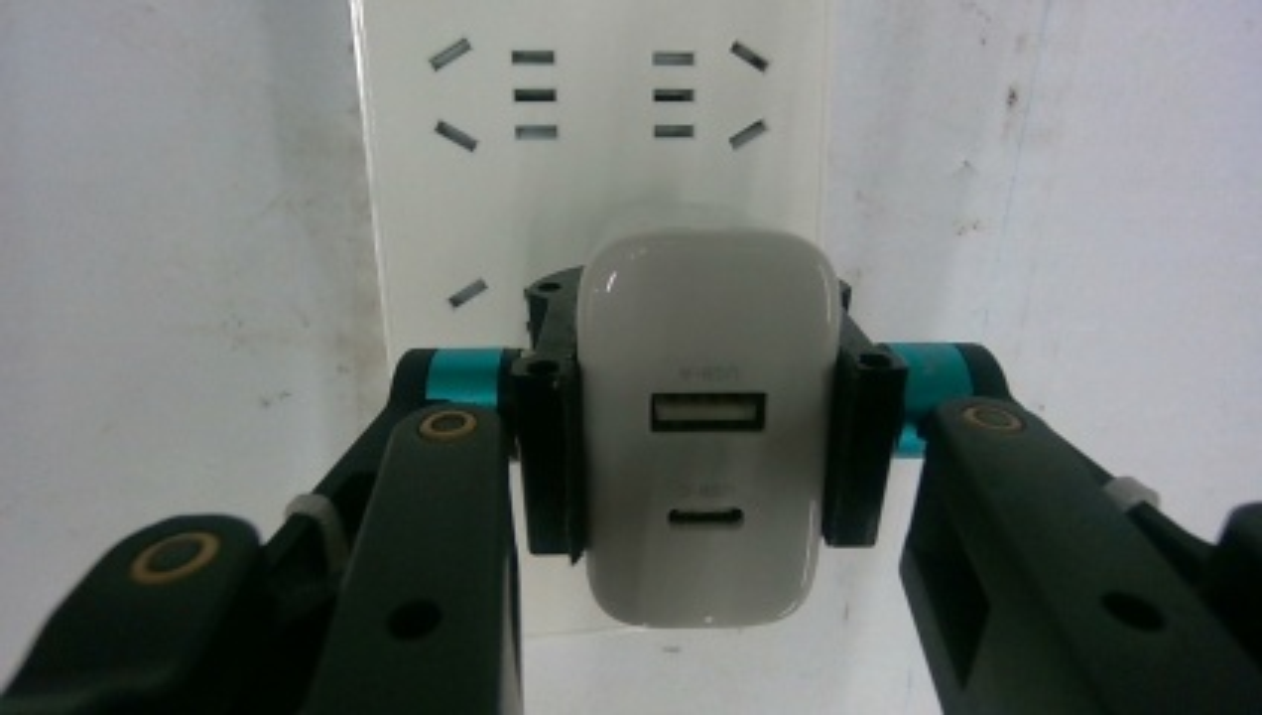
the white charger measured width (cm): 3.1
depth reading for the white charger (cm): 8.0
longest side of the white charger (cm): 5.5
